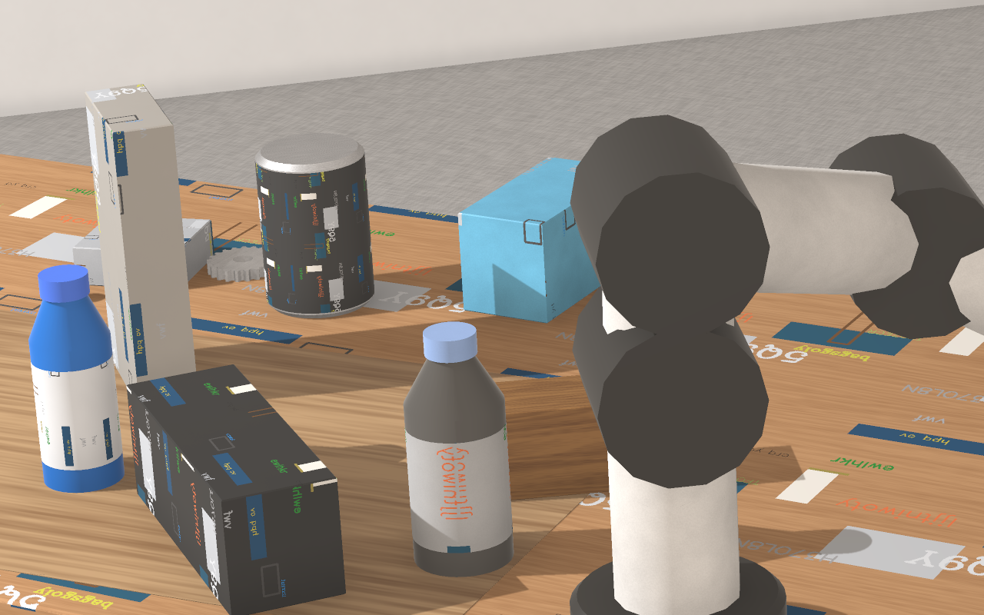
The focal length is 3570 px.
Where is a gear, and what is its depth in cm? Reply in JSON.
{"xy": [237, 264], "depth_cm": 249.6}
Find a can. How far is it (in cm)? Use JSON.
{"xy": [314, 225], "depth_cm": 238.3}
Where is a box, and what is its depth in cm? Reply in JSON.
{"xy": [140, 234], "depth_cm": 223.5}
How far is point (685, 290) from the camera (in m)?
1.793
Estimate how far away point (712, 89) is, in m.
5.445
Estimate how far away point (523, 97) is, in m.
5.462
